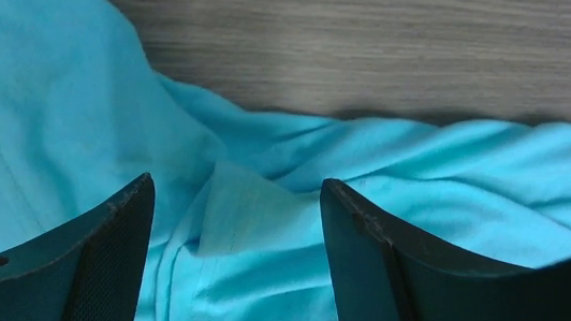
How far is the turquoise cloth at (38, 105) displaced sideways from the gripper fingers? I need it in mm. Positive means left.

73

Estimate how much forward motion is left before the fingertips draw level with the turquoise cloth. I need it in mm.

24

